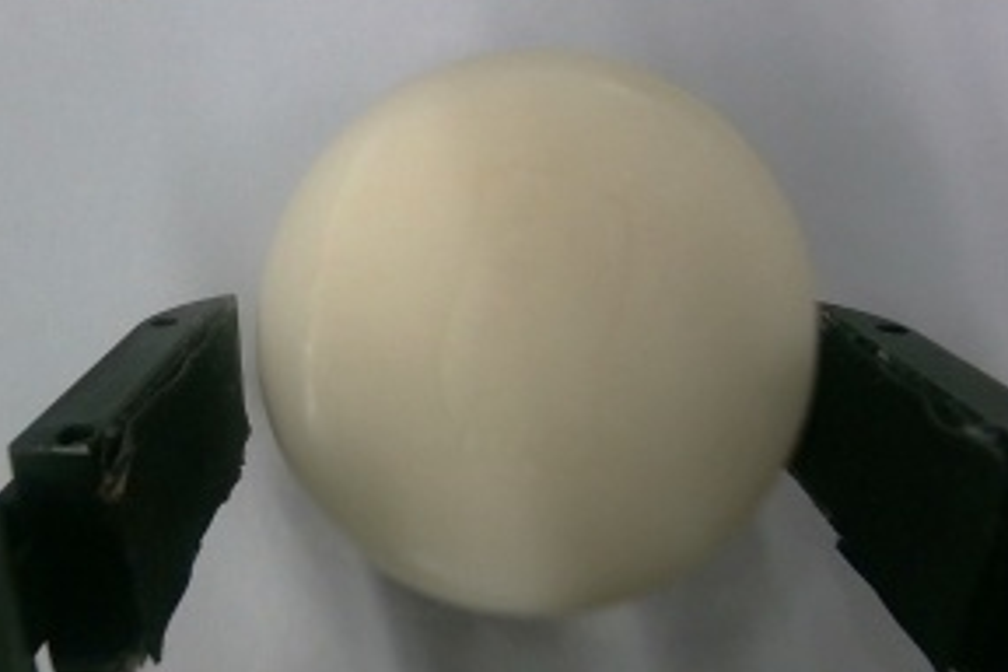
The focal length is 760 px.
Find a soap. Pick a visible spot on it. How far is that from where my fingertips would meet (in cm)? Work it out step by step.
Where the fingertips would meet: at (496, 355), depth ≈ 11.2 cm
Soap: at (537, 327), depth ≈ 8.1 cm
Forward = object depth − fingertip depth = 8.1 − 11.2 = -3.1 cm
Right of the fingertips ≈ 0.2 cm
Down from the fingertips ≈ -0.5 cm
Distance = √(forward² + right² + down²) = √((-3.1)² + 0.2² + (-0.5)²) = 3.1 cm
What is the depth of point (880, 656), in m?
0.119
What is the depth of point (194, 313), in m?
0.088
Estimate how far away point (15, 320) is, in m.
0.119
